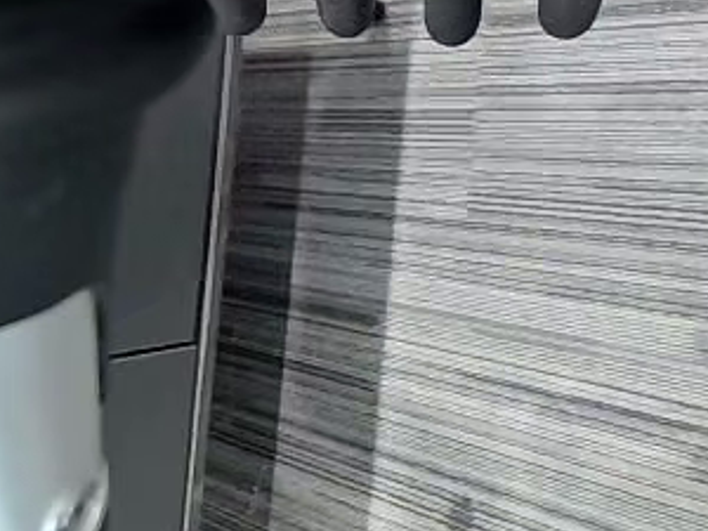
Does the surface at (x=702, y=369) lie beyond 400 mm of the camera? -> Yes.
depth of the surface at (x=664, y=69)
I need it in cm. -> 58.0 cm.
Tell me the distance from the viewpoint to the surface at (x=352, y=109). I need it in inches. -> 30.9 in.
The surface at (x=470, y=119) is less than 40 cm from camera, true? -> No.
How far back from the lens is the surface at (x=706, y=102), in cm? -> 56.1 cm.
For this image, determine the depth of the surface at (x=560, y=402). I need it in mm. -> 645 mm.
